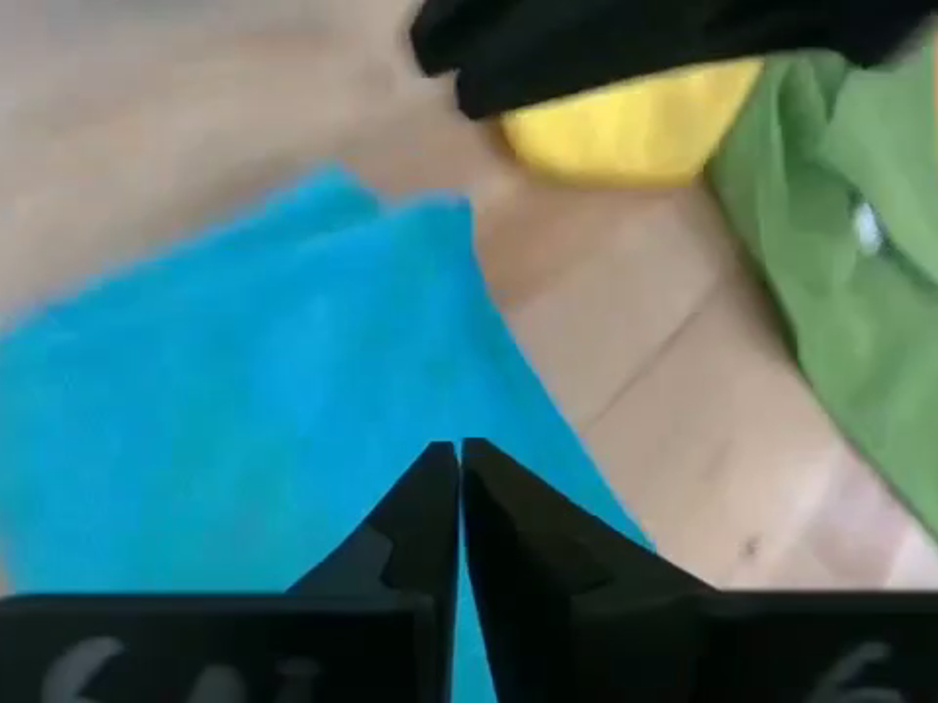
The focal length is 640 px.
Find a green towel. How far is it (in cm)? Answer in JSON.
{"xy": [895, 315], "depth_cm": 27.6}
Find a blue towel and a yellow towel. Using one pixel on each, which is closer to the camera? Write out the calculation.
Blue towel: at (184, 426), depth ≈ 16.4 cm
Yellow towel: at (632, 133), depth ≈ 25.3 cm
Compare the depths: 16.4 < 25.3
Answer: blue towel
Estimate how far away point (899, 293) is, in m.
0.280
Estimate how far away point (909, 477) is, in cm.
26.6
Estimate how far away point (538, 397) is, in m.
0.210
